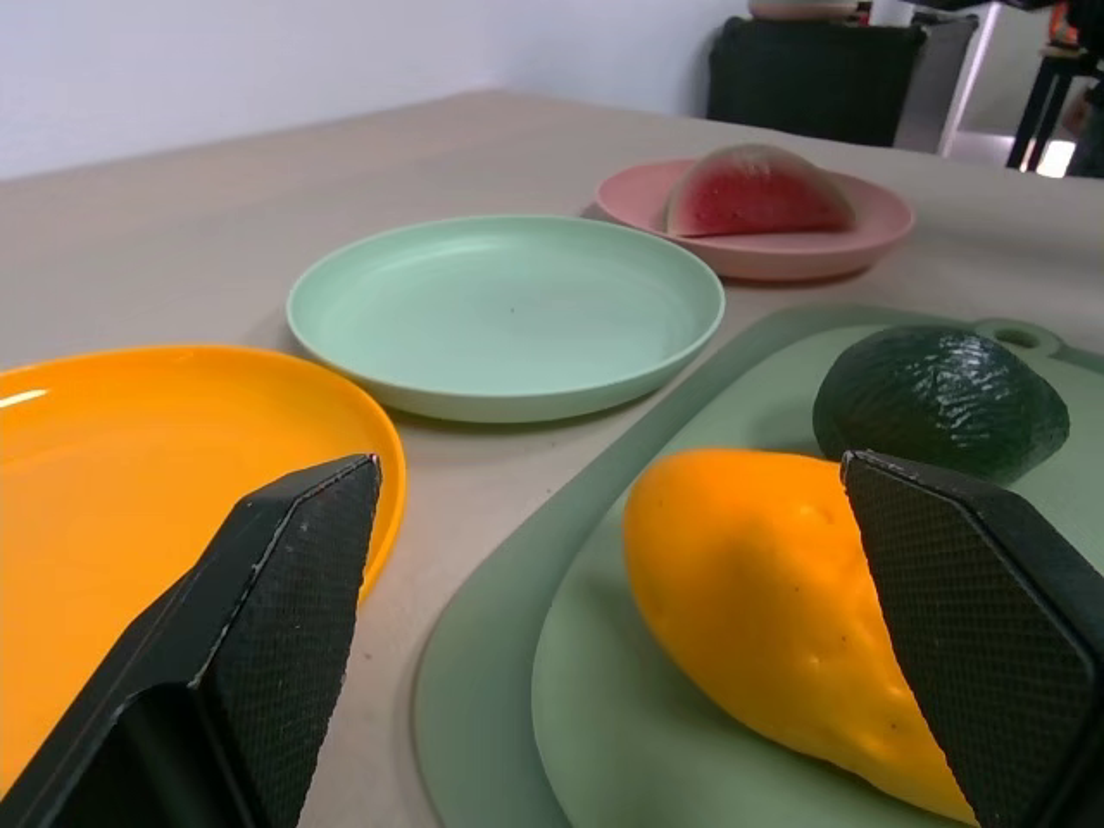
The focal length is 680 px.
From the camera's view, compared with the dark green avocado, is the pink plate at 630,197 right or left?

left

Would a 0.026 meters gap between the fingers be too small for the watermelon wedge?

Yes.

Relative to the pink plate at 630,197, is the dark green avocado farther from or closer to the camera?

closer

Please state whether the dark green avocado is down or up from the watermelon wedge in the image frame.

down

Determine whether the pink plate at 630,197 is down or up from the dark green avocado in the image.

up

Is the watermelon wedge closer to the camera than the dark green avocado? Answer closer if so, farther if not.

farther

